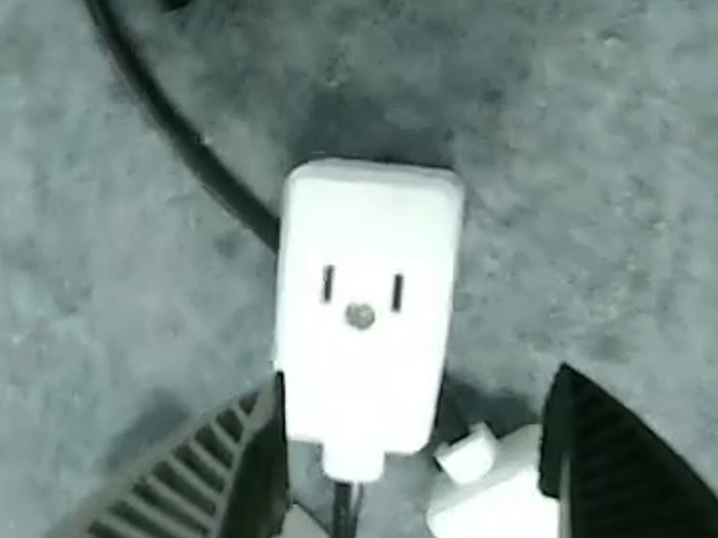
Range to the white outlet socket at <365, 293> (millimetres)?
=> 162
Does point <415, 407> sit beyond the 96 mm mark from the camera? Return a boolean.
=> True
What is the direct line distance between point <435, 365> and the white outlet socket at <365, 293> (millimetres)?
=> 19
What's the camera depth reading for point <352, 180> (millimetres)?
=> 156
